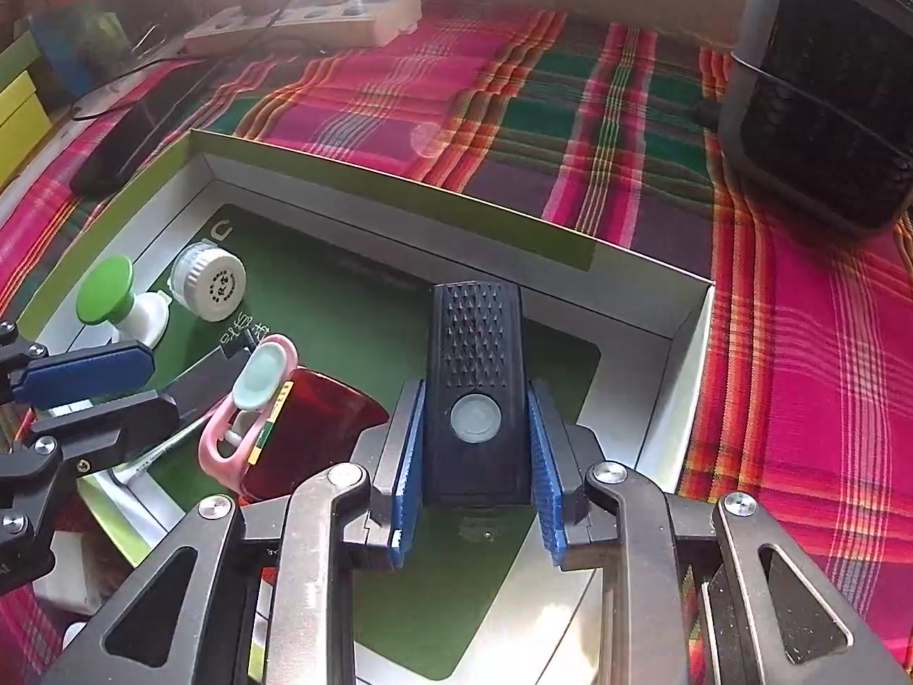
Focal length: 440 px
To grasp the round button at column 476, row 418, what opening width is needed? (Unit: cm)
I'd estimate 1.3 centimeters.
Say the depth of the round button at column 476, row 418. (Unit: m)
The camera is 0.106 meters from the round button at column 476, row 418.
